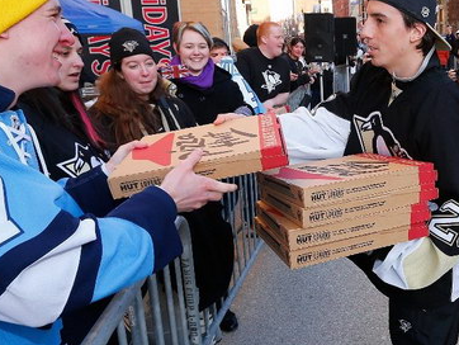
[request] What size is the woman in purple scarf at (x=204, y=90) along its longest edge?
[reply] roughly 1.61 metres
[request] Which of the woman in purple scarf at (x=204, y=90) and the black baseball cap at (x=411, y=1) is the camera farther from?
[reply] the woman in purple scarf
